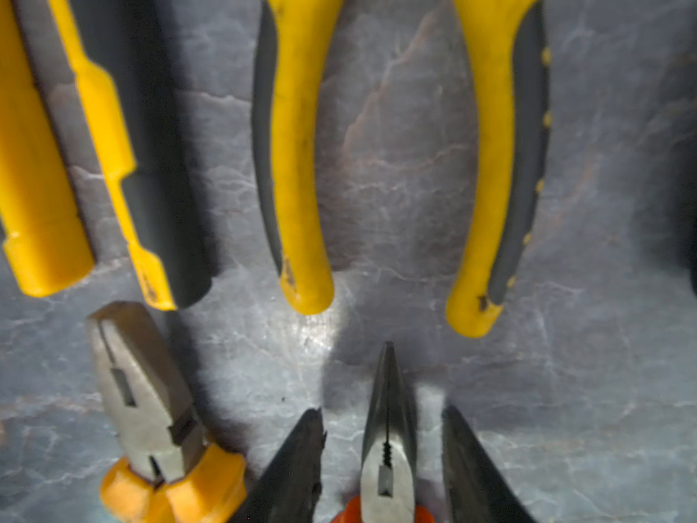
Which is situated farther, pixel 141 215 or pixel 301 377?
pixel 301 377

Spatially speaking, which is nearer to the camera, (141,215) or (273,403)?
(141,215)

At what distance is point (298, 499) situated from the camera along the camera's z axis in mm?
76

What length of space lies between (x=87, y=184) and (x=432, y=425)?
12.3cm

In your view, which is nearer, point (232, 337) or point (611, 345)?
point (611, 345)

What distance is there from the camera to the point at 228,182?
8.3 cm

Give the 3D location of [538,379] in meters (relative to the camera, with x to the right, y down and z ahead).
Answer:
(0.054, 0.031, 0.081)

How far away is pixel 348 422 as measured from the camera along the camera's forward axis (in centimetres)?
10.4

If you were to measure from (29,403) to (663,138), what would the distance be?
22.9 centimetres

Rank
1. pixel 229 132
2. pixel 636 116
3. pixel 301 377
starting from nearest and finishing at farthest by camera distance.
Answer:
pixel 636 116 → pixel 229 132 → pixel 301 377

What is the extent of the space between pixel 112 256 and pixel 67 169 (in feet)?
0.083

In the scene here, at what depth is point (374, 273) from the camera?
0.269 ft

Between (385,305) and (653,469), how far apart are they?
0.093m

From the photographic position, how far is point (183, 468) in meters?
0.106

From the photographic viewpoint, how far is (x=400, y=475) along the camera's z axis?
8.8cm

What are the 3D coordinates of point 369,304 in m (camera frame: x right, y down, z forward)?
(0.006, 0.011, 0.086)

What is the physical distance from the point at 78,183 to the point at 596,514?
0.187 metres

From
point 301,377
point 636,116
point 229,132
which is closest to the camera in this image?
point 636,116

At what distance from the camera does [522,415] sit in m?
0.086

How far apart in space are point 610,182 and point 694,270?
0.025 meters

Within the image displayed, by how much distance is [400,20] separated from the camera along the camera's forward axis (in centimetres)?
6.1

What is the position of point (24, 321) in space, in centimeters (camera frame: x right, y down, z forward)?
(-11.7, 2.0, 12.3)

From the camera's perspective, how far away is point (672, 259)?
0.063 meters
